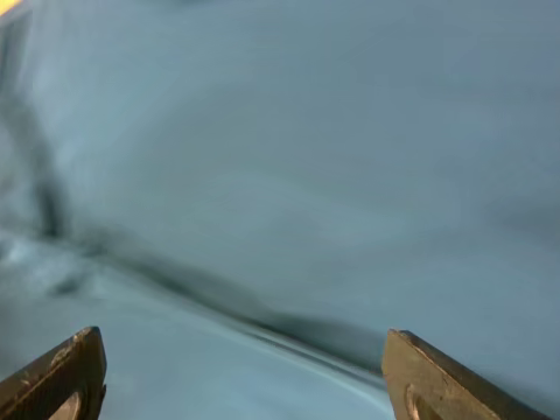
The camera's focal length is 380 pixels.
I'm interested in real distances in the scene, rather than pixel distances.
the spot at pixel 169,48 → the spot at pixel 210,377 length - 0.214 metres
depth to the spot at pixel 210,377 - 0.213 metres
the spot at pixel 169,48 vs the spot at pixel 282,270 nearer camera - the spot at pixel 282,270
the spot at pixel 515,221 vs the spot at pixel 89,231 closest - the spot at pixel 515,221
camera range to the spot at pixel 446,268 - 0.179 metres
